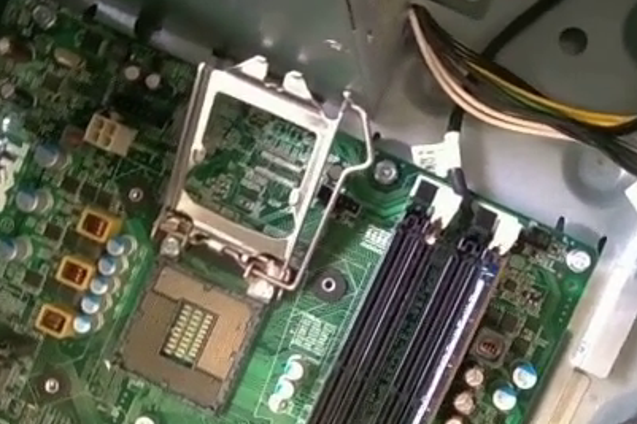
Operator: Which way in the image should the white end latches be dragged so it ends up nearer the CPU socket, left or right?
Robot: left
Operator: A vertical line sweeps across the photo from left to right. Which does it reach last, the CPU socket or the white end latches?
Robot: the white end latches
